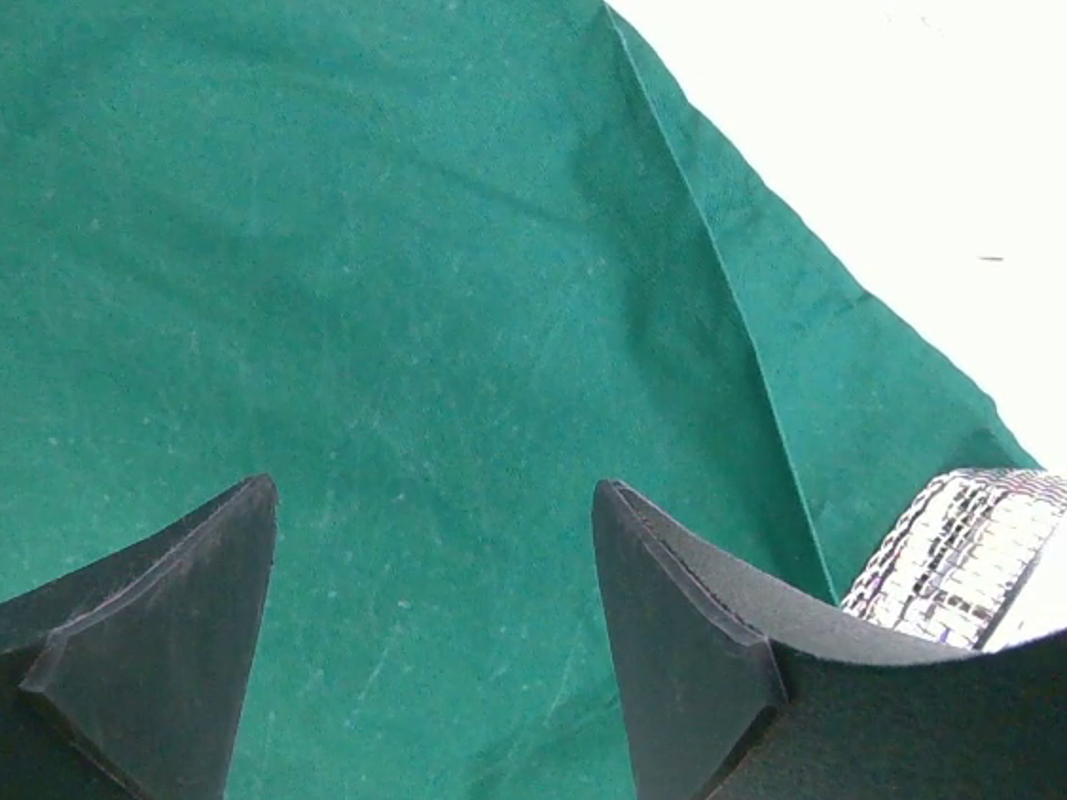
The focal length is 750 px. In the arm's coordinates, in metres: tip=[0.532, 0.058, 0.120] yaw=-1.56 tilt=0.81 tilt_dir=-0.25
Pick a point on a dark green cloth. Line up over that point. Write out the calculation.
Dark green cloth: pixel (357, 220)
Where the gripper would land: (367, 431)
Offset right in the picture: about -0.002 m
Offset up in the picture: about 0.067 m
Picture right, in the arm's axes = (cos(yaw), sin(yaw)) = (cos(-1.56), sin(-1.56)) = (0.011, -1.000)
Picture up, in the arm's axes = (-sin(yaw), cos(yaw)) = (1.000, 0.011)
Move = offset right * picture right + offset up * picture up = -0.002 * (0.011, -1.000) + 0.067 * (1.000, 0.011) = (0.067, 0.003) m
Target = tip + move = (0.532, 0.058) + (0.067, 0.003) = (0.599, 0.061) m
Length of the move = sqrt(0.067^2 + 0.003^2) = 0.067 m
Lined up before the move (within 0.02 m)? 0.067 >= 0.02, so no
